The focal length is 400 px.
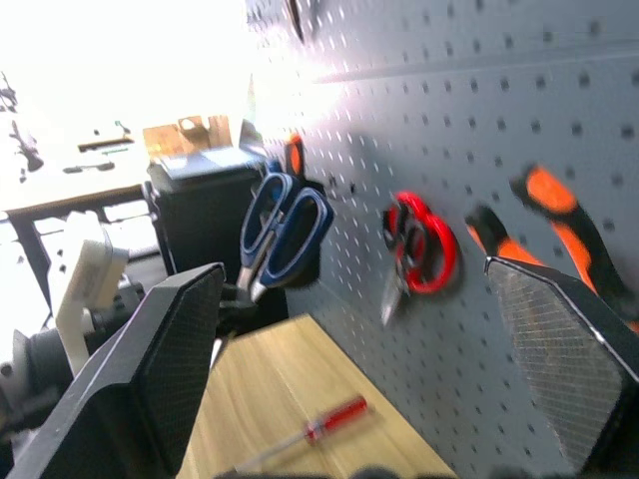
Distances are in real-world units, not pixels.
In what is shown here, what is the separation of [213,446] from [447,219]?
0.378m

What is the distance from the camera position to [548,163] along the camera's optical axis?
0.733ft

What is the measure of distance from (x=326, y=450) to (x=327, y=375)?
0.123 m

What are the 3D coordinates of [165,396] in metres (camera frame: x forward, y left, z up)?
(0.069, 0.026, -0.027)

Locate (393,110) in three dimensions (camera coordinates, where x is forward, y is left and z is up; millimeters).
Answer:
(334, -68, 111)

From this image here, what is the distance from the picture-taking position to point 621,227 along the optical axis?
197 millimetres

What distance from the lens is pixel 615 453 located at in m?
0.065

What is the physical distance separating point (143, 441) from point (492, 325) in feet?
0.933

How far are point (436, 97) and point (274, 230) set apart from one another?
0.505 feet

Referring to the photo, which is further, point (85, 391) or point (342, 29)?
point (342, 29)

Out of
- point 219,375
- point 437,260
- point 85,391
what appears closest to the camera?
point 85,391

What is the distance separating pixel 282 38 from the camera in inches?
19.79

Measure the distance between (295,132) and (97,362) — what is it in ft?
1.663

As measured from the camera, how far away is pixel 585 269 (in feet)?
0.646

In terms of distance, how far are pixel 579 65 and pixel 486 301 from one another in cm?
16.7

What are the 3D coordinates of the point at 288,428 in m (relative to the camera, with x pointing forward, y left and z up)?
(0.476, 0.031, -0.227)

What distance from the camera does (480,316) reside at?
0.306 m

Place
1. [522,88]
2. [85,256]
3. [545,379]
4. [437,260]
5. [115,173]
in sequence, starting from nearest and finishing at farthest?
[545,379] → [85,256] → [522,88] → [437,260] → [115,173]

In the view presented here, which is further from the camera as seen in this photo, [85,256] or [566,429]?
[85,256]

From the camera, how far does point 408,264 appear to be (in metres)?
0.357

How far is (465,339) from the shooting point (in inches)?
12.96

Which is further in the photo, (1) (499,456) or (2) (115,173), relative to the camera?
(2) (115,173)

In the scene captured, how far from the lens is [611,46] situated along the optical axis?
0.183 m
